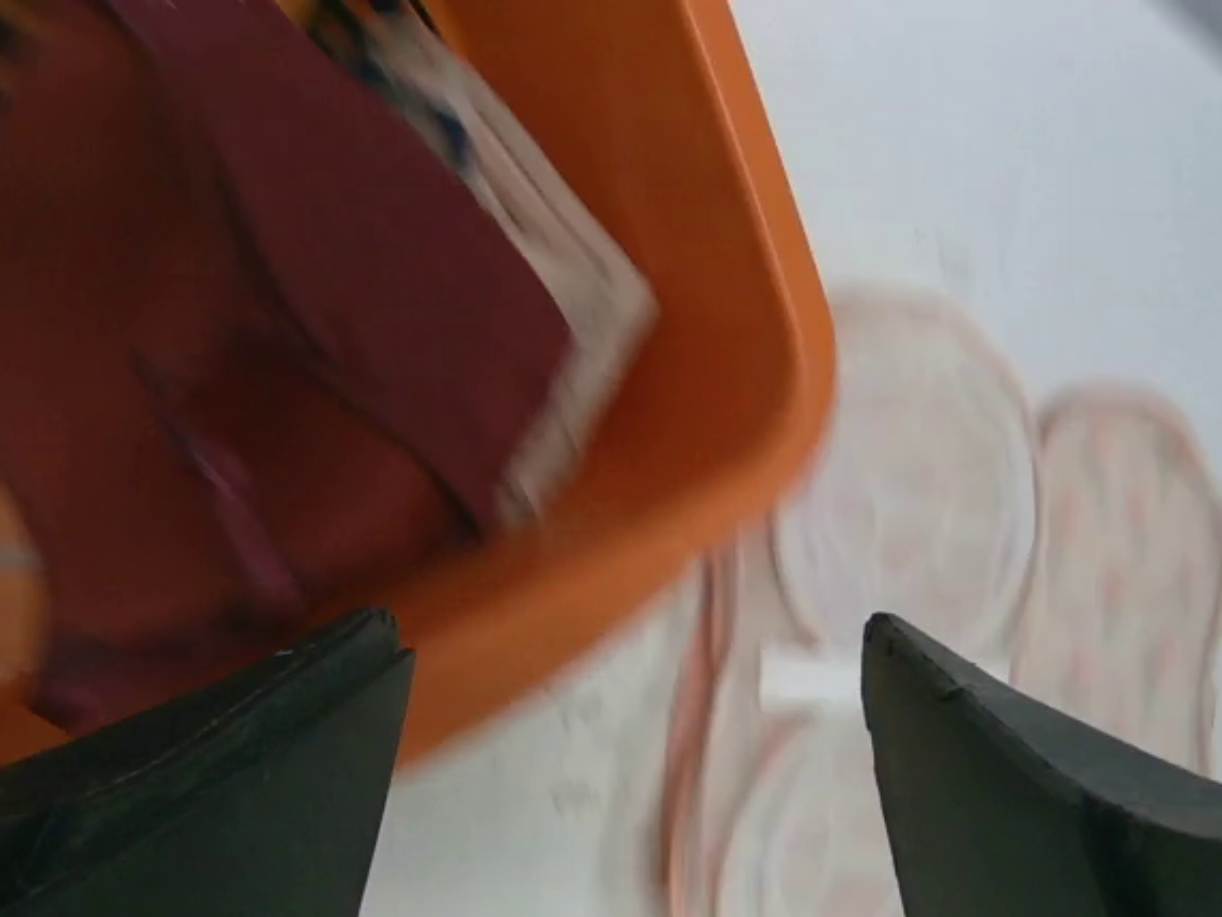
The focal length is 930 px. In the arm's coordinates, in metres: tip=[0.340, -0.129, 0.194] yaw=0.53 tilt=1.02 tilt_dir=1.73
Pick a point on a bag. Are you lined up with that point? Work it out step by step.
Bag: at (259, 332)
Where the gripper would land if lowered vertically: (474, 605)
Error right in the image ≈ -0.046 m
Error up in the image ≈ 0.063 m
Image right, in the arm's axes = (cos(yaw), sin(yaw)) = (cos(0.53), sin(0.53)) = (0.863, 0.506)
Image up, in the arm's axes = (-sin(yaw), cos(yaw)) = (-0.506, 0.863)
Move = error right × image right + error up × image up = -0.046 × (0.863, 0.506) + 0.063 × (-0.506, 0.863) = (-0.072, 0.031) m
New position = tip + move = (0.340, -0.129) + (-0.072, 0.031) = (0.268, -0.098) m
Distance to move = √((-0.072)² + 0.031²) = 0.078 m
Lined up (within 0.02 m)? 0.078 ≥ 0.02, so no
